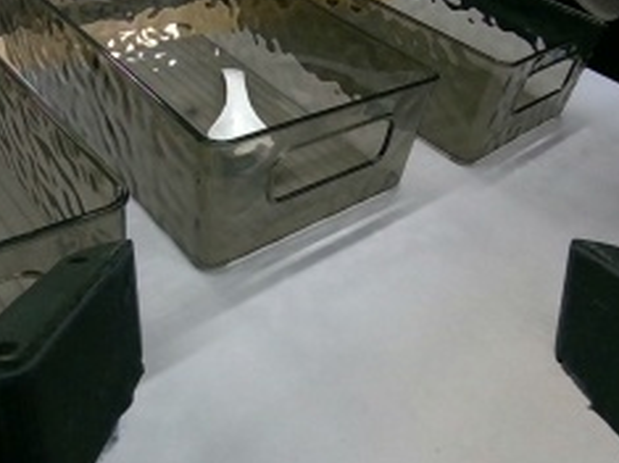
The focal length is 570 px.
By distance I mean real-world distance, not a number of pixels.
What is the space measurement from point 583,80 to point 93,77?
0.445 metres

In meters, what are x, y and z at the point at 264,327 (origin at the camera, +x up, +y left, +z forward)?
(-0.044, 0.021, 0.262)

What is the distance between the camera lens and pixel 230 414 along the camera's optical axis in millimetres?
227

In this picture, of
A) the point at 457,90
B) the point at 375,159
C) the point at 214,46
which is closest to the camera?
the point at 375,159

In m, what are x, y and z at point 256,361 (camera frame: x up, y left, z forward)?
(-0.057, 0.023, 0.248)

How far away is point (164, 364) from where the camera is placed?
23.9 centimetres

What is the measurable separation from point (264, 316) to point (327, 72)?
187 mm

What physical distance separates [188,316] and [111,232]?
0.238 feet

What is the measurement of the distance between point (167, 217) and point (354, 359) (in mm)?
115

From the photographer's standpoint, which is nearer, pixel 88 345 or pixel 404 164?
pixel 88 345

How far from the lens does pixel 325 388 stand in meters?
0.244

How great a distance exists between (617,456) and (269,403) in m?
0.150

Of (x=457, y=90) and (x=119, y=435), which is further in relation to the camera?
(x=457, y=90)

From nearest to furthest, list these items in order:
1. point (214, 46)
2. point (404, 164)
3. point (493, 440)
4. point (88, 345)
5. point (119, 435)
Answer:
point (88, 345) → point (119, 435) → point (493, 440) → point (404, 164) → point (214, 46)

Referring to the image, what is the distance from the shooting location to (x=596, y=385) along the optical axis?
86 millimetres

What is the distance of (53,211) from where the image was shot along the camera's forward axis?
0.273 meters

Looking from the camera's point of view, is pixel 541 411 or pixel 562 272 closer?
pixel 541 411

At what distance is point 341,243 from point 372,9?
0.593 ft

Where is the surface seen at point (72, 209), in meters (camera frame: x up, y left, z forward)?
(0.010, 0.104, 0.250)

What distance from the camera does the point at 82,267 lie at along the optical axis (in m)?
0.086

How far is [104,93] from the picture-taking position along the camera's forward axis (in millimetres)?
291

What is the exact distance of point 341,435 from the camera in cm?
22.8

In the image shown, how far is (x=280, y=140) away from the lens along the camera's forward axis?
25.2cm
